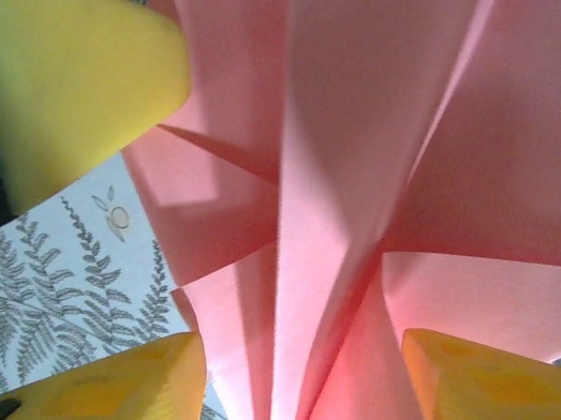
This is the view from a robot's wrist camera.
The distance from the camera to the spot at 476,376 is 70 millimeters.
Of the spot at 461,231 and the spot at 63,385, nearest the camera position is the spot at 63,385.
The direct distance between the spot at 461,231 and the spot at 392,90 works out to 35 millimeters.
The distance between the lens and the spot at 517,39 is 80 millimeters.
